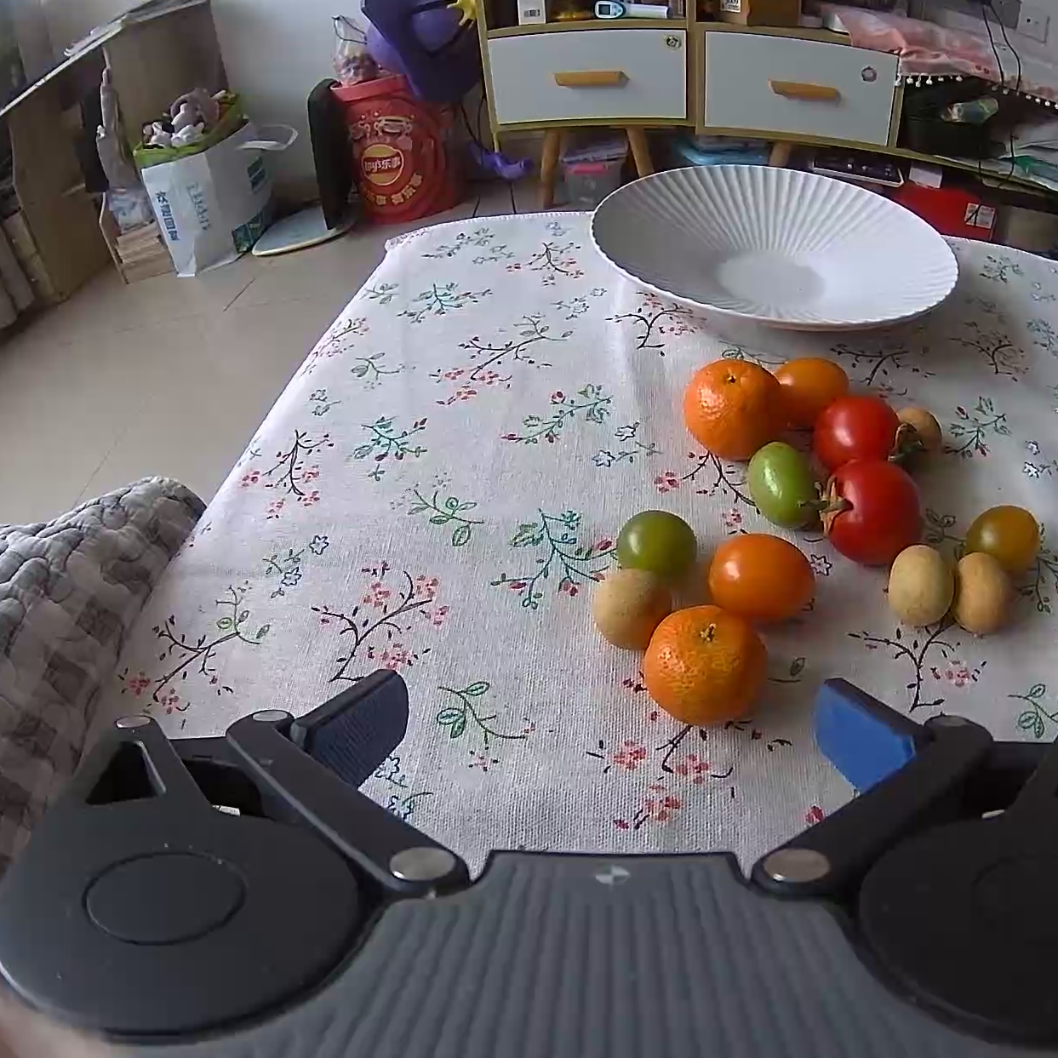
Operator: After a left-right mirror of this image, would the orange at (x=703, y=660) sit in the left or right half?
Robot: left
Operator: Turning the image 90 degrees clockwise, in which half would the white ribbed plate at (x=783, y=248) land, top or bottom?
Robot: bottom
